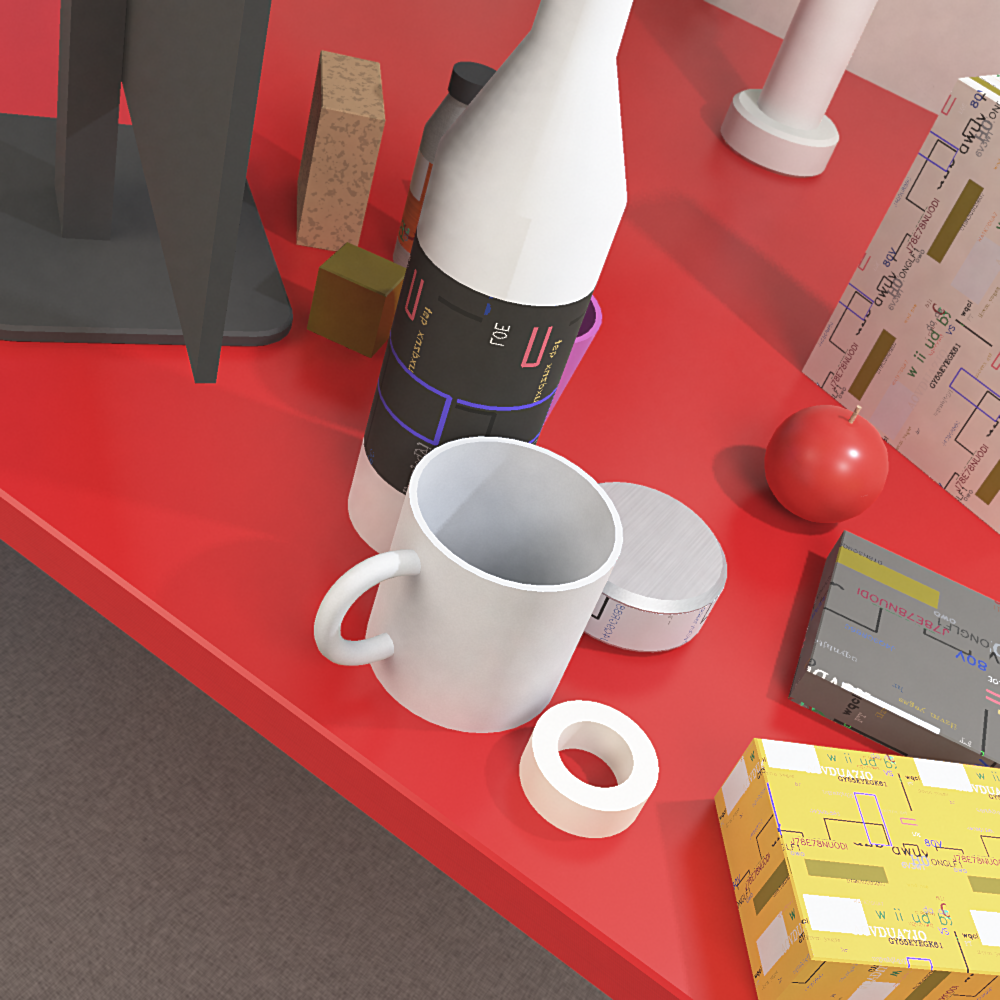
How far away from the viewer does the box at <339, 151> sit?
The box at <339, 151> sits 69.6 cm from the camera.

Give your best guess for how wide the roll of tape is.
The span of the roll of tape from edge to edge is 5.1 cm.

Compute the depth of the roll of tape in camera coordinates.
The camera is separated from the roll of tape by 46.5 cm.

